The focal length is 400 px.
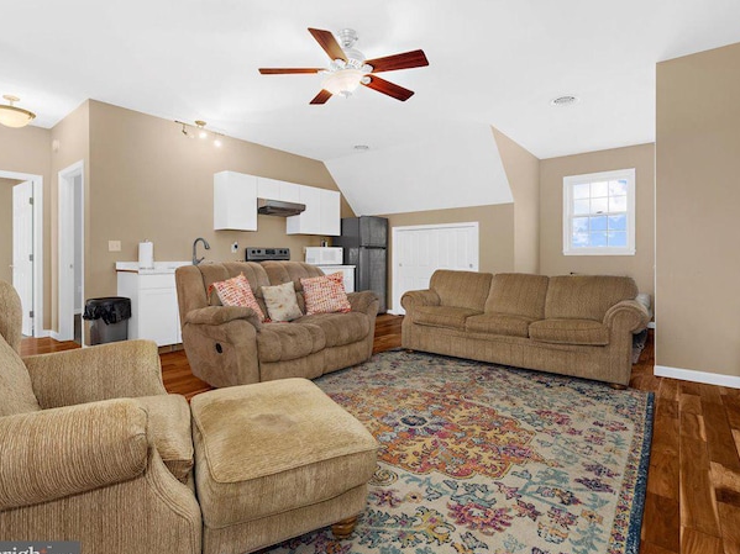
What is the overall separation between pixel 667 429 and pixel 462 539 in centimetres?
167

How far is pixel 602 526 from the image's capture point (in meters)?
1.51

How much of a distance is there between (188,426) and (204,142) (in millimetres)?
4580

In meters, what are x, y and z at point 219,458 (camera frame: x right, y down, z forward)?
(-0.45, 0.55, 1.22)

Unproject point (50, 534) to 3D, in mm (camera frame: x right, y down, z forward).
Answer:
(-749, 605, 960)

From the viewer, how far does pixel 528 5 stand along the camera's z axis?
8.59 feet

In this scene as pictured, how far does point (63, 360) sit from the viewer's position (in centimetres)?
160

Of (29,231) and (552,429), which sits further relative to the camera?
(29,231)

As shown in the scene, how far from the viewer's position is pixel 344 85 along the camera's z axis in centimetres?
296

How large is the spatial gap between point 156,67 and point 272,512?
3749 mm

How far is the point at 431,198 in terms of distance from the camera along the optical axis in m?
6.63

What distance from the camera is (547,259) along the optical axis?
6.74m

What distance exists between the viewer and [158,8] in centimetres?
271

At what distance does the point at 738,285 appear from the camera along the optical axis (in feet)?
10.00

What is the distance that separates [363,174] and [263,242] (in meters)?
2.06

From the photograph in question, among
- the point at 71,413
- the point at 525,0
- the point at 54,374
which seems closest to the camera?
the point at 71,413

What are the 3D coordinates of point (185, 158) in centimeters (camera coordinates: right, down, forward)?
(-225, -146, 498)

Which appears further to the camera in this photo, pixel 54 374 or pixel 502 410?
pixel 502 410

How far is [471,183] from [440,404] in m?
4.14

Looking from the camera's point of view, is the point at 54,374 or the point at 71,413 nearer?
the point at 71,413

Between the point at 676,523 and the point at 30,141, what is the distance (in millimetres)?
6845

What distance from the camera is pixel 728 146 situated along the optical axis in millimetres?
3073

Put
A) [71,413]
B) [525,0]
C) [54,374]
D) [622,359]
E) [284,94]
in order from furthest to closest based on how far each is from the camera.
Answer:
1. [284,94]
2. [622,359]
3. [525,0]
4. [54,374]
5. [71,413]
